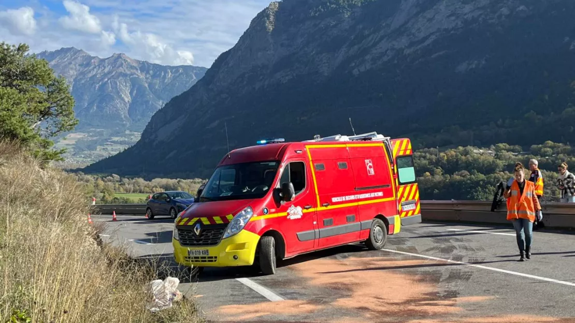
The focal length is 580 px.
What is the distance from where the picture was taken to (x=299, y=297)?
792 cm

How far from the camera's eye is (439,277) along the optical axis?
8938mm

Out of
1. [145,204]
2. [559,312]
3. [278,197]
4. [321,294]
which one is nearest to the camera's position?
[559,312]

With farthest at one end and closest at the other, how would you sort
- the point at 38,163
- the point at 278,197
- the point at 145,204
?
1. the point at 145,204
2. the point at 38,163
3. the point at 278,197

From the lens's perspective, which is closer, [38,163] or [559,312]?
[559,312]

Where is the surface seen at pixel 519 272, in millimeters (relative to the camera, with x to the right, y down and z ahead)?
(3654, 1743, 9094)

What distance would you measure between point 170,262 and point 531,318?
23.8ft

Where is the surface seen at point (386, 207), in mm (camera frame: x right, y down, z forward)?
(2171, 1009, 12695)

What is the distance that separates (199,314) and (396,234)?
30.2ft

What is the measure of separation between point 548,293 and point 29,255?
625 centimetres

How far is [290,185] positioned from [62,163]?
17507mm

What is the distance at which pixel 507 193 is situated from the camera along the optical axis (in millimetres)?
10523

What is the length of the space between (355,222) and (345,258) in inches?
29.6

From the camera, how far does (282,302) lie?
301 inches

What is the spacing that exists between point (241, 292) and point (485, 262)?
445 cm

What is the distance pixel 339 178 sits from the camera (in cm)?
1151

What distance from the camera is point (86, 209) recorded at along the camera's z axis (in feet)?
47.1

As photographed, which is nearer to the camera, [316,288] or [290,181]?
[316,288]

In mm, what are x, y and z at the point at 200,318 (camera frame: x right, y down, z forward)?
(-973, 1752, 6430)

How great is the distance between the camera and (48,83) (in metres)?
40.7

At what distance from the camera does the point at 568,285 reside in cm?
791

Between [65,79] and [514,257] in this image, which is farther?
[65,79]

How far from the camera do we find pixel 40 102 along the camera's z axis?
128 ft
